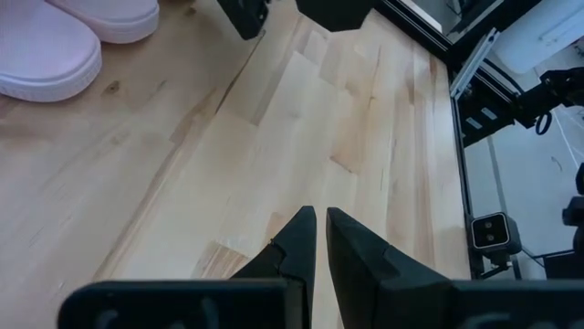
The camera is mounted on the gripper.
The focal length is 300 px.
### Taking the spot at pixel <421, 272> as the reference, how far behind it is the spot at pixel <424, 211> in depth?
[A] 15 cm
[B] 71 cm
[C] 154 cm
[D] 32 cm
D

### Taking the spot at pixel <225, 164> as the reference, how far behind it is the spot at pixel <567, 185> in depth?
[A] 279 cm
[B] 129 cm
A

### Taking the spot at pixel <221, 151> as the reference, how far behind it is the spot at pixel <404, 206> in depth?
[A] 5 cm
[B] 9 cm
B

### How far does the spot at pixel <387, 150> lie from the point of view of this shot?
[A] 40 cm
[B] 82 cm
A

### In three-dimensional space, how far apart are the spot at pixel <387, 150> and the spot at pixel <225, 164>?
[A] 5 cm
[B] 23 cm
[C] 11 cm
[D] 2 cm
B

